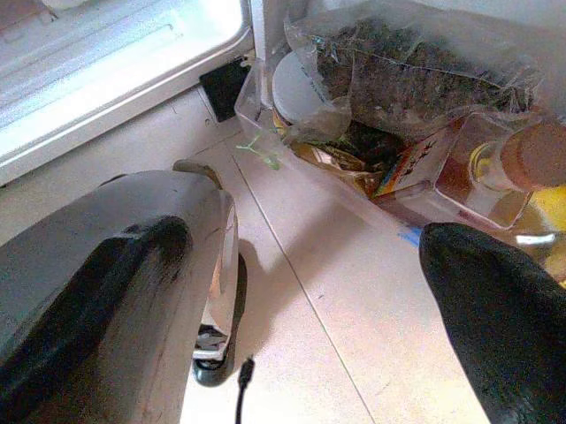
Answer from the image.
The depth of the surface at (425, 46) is 27.3 centimetres.
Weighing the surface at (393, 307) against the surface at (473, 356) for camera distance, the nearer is the surface at (473, 356).
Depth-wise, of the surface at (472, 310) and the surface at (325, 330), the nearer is the surface at (472, 310).
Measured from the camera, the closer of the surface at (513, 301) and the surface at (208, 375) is the surface at (513, 301).
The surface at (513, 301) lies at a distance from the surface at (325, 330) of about 54.0 centimetres.
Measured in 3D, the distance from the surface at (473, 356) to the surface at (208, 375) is 53.1 centimetres.
